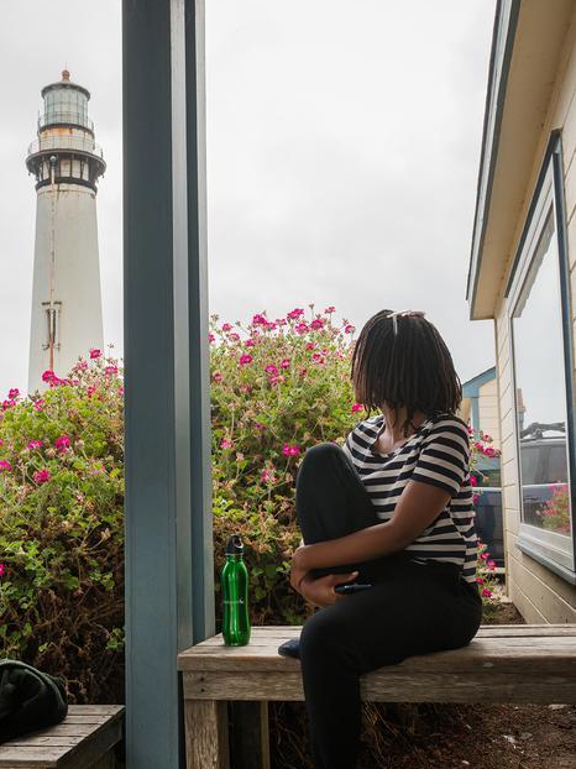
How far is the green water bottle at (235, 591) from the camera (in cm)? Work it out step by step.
Endpoints: (233, 535), (236, 647)
Physical span: about 32.1 cm
Span in the image = sqrt((236 - 233)^2 + (647 - 535)^2) = 112 px
Focal length: about 800 px
Distance from the camera = focal length * physical span / span in the image = 800 * 32.1 / 112 = 229.3 cm
